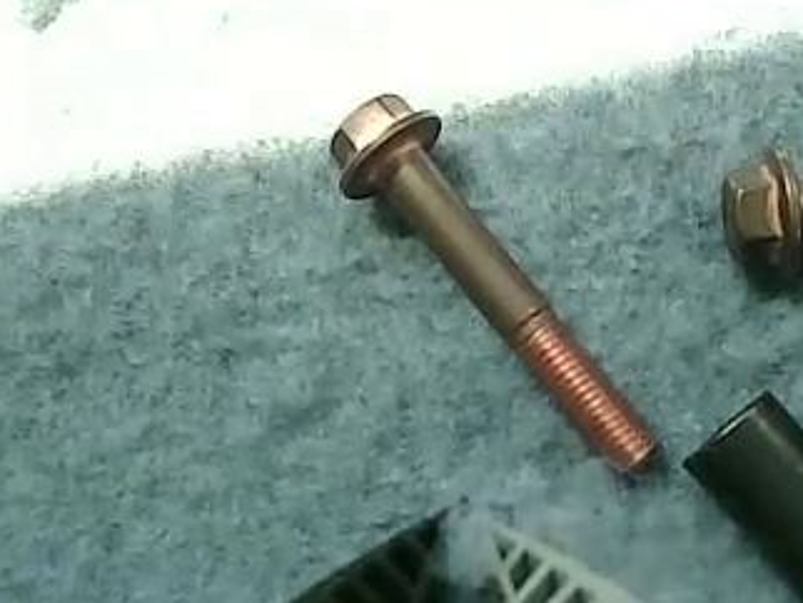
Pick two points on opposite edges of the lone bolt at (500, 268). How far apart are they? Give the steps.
Actual span: about 7.0 cm
Edges: (352, 115), (645, 417)
Apparent span = sqrt((645 - 352)^2 + (417 - 115)^2) = 421 px
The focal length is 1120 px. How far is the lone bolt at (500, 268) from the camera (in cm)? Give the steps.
Distance = focal length * actual span / apparent span = 1120 * 7.0 / 421 = 18.6 cm
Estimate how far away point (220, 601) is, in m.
0.194
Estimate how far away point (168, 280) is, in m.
0.203
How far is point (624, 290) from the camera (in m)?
0.191
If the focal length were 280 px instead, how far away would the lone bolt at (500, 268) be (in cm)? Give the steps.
Distance = focal length * actual span / apparent span = 280 * 7.0 / 421 = 4.7 cm
